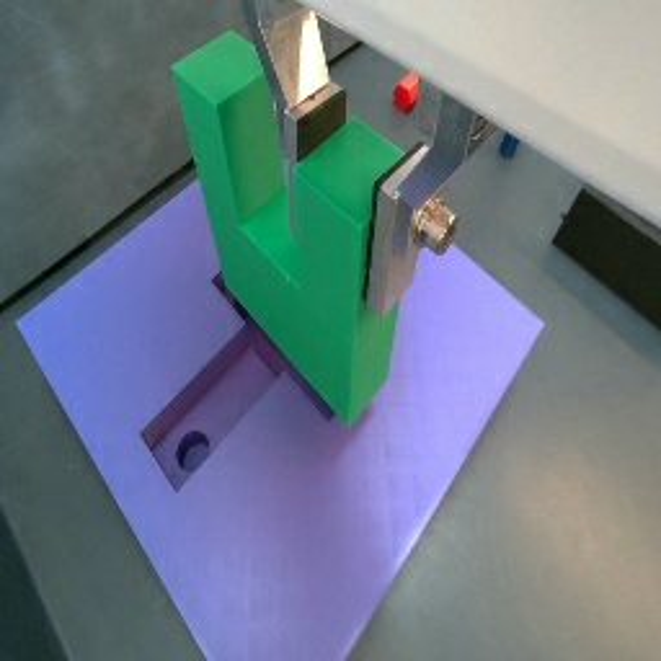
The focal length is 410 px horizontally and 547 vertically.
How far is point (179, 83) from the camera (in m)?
0.167
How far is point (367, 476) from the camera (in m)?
0.210
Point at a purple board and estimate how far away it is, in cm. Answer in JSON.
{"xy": [285, 543], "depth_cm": 19.5}
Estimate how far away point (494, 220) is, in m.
0.363
